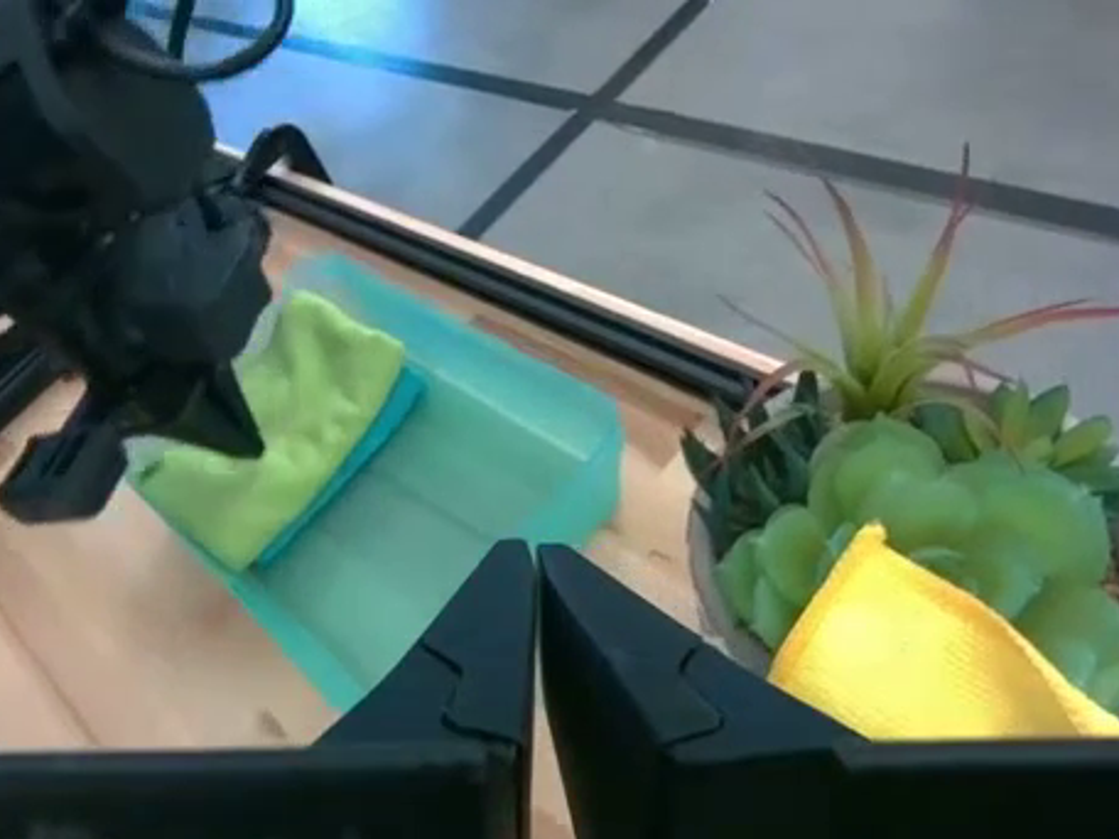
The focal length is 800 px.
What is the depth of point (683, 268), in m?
1.660
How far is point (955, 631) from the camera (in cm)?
19.2
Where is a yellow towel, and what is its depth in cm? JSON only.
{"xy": [906, 661], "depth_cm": 19.3}
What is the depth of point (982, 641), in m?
0.187
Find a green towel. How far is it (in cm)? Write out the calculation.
Location: (317, 381)
Edge pixels: (185, 532), (363, 326)
Size in pixels = √((363 - 185)² + (532 - 326)²) = 272 px
True size ≈ 15.6 cm
Distance = focal length × true size / size in pixels = 800 × 15.6 / 272 = 45.9 cm
